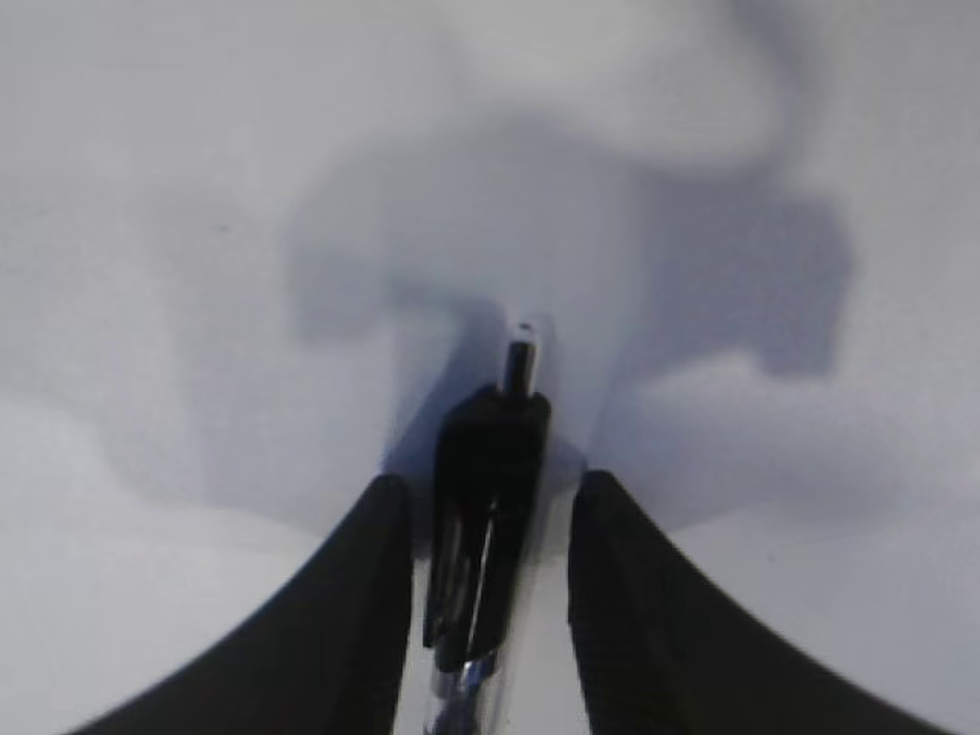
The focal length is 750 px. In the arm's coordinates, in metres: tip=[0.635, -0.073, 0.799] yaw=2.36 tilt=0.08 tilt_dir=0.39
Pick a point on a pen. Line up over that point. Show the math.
Pen: at (490, 444)
Where the gripper would land: (485, 496)
Gap right in the image ~ 0.000 m
Gap up in the image ~ 0.016 m
Image right, in the arm's axes = (cos(yaw), sin(yaw)) = (cos(2.36), sin(2.36)) = (-0.710, 0.704)
Image up, in the arm's axes = (-sin(yaw), cos(yaw)) = (-0.704, -0.710)
Move = gap right * image right + gap up * image up = 0.000 * (-0.710, 0.704) + 0.016 * (-0.704, -0.710) = (-0.011, -0.011) m
New position = tip + move = (0.635, -0.073) + (-0.011, -0.011) = (0.624, -0.084) m
Length of the move = sqrt((-0.011)**2 + (-0.011)**2) = 0.016 m
Already lined up (within 0.02 m)? 0.016 < 0.02, so yes
